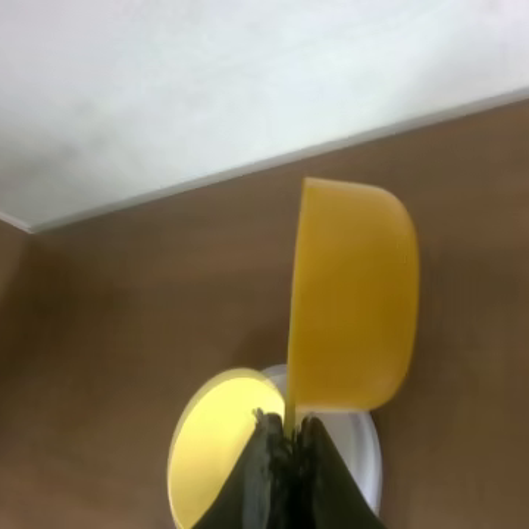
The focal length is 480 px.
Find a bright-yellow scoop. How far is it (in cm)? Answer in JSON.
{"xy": [354, 291], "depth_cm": 9.4}
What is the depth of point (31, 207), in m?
0.906
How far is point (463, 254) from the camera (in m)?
0.384
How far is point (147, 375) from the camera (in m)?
0.560
